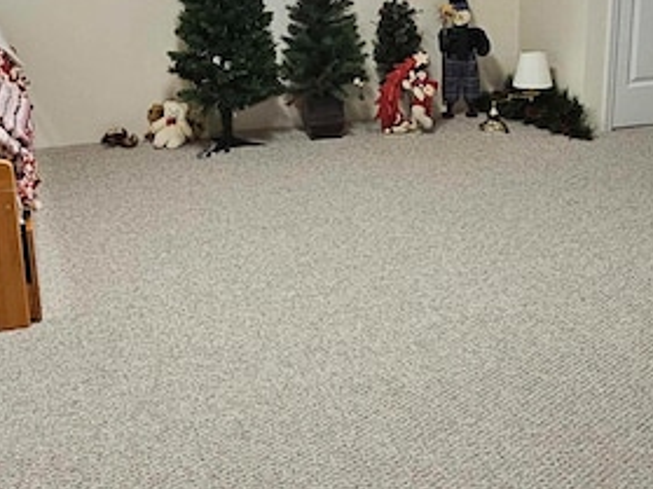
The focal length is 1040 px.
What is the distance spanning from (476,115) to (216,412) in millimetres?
3291

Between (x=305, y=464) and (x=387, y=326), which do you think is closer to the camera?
(x=305, y=464)

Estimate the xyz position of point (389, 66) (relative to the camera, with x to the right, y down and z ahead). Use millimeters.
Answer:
(329, -928, 5372)

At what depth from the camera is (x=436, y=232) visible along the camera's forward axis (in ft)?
12.7

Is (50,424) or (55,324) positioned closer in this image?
(50,424)

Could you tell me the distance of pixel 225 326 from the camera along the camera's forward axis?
3.17 metres

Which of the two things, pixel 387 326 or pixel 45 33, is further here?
pixel 45 33

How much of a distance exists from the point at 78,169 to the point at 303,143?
3.56 ft

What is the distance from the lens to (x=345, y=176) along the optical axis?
4609mm

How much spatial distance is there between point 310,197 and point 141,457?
1.97 meters

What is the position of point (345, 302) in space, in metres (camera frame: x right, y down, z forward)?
(0.06, 0.18, 3.30)

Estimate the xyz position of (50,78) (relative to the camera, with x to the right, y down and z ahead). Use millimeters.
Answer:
(-1342, -812, 5087)

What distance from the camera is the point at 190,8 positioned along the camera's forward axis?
4.86 metres

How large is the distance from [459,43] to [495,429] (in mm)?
3171

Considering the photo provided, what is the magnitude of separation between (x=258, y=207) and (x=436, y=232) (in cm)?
77

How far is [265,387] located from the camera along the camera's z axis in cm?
282

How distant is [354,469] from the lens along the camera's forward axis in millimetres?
2444

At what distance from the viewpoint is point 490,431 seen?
2.57 m

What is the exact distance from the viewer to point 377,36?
5.36 meters

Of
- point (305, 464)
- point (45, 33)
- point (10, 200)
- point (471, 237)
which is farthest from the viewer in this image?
point (45, 33)

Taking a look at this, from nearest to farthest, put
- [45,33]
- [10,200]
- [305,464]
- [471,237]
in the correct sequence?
1. [305,464]
2. [10,200]
3. [471,237]
4. [45,33]

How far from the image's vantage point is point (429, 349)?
2.99 meters

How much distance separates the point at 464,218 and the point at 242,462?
1.80 metres
